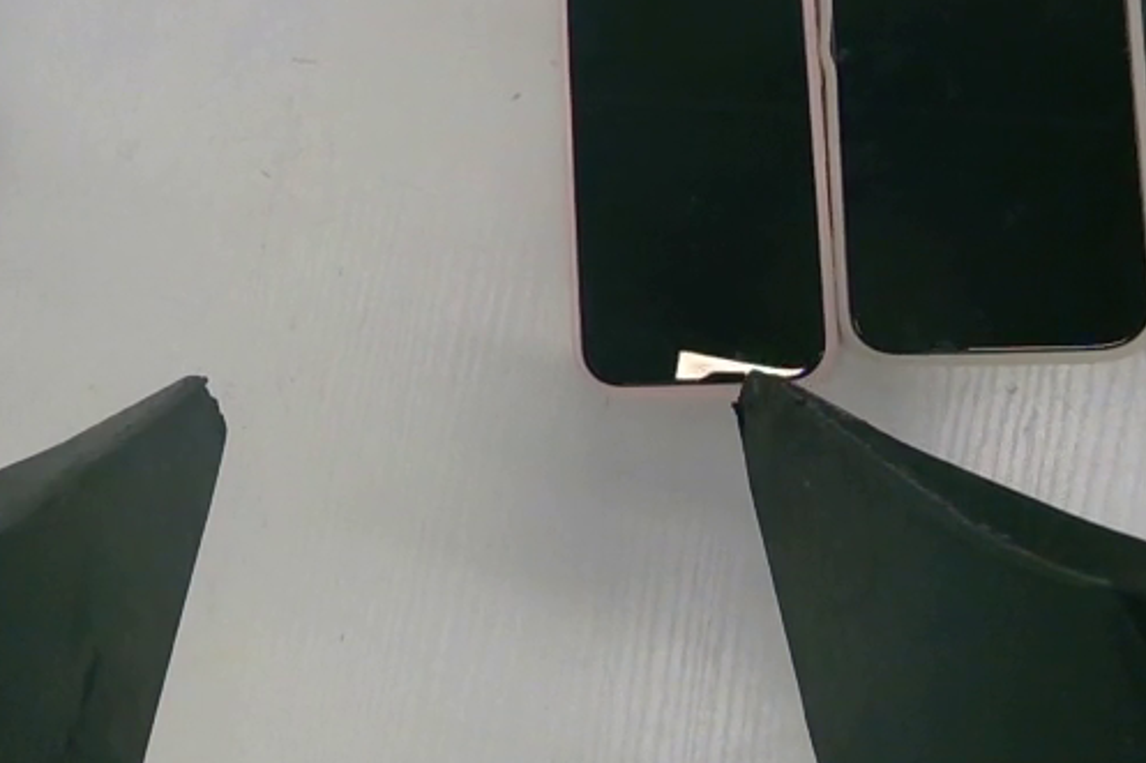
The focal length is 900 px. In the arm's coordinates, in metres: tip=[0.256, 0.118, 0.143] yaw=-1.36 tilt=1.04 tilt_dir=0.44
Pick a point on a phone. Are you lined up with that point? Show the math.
Phone: at (695, 63)
Going straight down, the gripper lands at: (645, 394)
Offset right in the picture ~ 0.019 m
Offset up in the picture ~ 0.099 m
Picture right, in the arm's axes = (cos(yaw), sin(yaw)) = (cos(-1.36), sin(-1.36)) = (0.209, -0.978)
Picture up, in the arm's axes = (-sin(yaw), cos(yaw)) = (0.978, 0.209)
Move = offset right * picture right + offset up * picture up = 0.019 * (0.209, -0.978) + 0.099 * (0.978, 0.209) = (0.101, 0.002) m
Goal = tip + move = (0.256, 0.118) + (0.101, 0.002) = (0.357, 0.120) m
Length of the move = sqrt(0.101**2 + 0.002**2) = 0.101 m
Lined up (within 0.02 m)? 0.101 >= 0.02, so no
